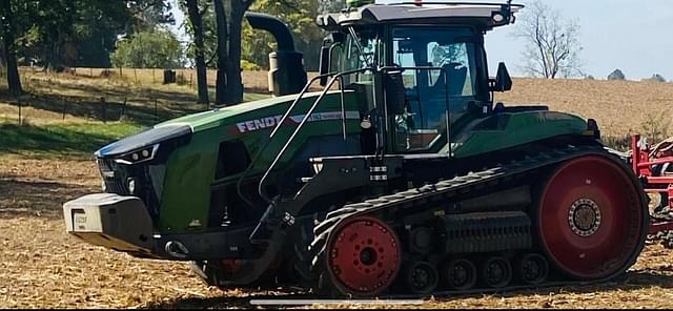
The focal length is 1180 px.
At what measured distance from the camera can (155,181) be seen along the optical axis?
36.1 ft

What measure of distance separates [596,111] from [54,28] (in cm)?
2272

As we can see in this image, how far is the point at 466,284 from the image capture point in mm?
11500

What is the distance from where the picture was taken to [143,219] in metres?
10.7

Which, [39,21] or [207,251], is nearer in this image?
[207,251]

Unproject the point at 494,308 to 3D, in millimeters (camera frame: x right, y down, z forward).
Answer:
(1389, 1343, 10328)

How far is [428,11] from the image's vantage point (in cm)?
1193

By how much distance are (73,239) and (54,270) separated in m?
3.40

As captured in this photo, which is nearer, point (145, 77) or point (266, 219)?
point (266, 219)

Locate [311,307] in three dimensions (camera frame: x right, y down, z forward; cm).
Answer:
(-22, 133, 1034)

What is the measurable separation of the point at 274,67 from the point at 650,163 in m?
5.38

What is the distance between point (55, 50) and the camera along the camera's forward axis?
74.6m

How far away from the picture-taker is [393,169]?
11500mm

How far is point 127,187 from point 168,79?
5256 centimetres

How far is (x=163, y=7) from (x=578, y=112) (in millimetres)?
23099

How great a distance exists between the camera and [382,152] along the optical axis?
11492 mm

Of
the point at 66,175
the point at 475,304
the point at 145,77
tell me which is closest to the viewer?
the point at 475,304

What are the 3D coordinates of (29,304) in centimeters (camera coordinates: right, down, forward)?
(-282, 137, 1084)

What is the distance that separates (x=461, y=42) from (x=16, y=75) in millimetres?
40755

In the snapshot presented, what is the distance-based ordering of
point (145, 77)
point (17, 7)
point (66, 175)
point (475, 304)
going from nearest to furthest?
point (475, 304)
point (66, 175)
point (17, 7)
point (145, 77)

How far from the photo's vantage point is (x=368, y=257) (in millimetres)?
11023

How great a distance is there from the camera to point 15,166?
1195 inches

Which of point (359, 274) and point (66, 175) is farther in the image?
point (66, 175)
